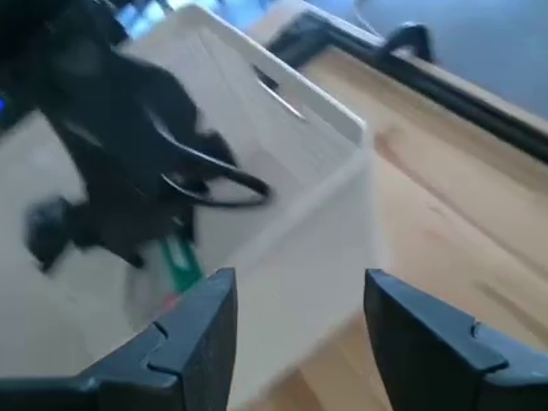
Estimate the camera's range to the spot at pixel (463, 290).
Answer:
Close to 39.6cm.
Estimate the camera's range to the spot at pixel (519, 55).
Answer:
Close to 159.6cm.
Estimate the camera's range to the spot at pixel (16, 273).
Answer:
Close to 44.7cm.
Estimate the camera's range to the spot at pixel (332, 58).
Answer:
Close to 63.4cm.
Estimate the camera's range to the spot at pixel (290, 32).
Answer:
Close to 67.5cm.
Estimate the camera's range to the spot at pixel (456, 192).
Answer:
Close to 44.9cm.
